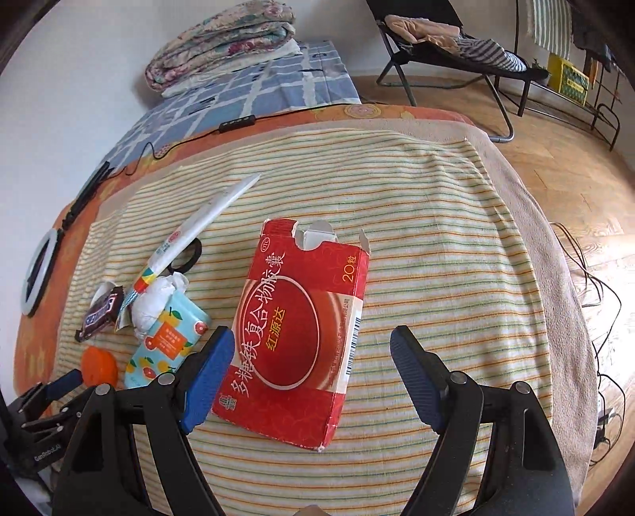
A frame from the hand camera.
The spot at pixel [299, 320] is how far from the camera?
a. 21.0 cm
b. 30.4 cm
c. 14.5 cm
c. 14.5 cm
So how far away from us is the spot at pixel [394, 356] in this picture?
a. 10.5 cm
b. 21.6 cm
a. 10.5 cm
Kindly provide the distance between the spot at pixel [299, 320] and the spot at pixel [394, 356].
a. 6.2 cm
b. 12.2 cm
a. 6.2 cm
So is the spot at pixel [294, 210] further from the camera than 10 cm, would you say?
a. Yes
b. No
a. Yes
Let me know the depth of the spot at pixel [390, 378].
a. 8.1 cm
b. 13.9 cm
b. 13.9 cm
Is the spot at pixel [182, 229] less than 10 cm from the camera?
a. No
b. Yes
a. No
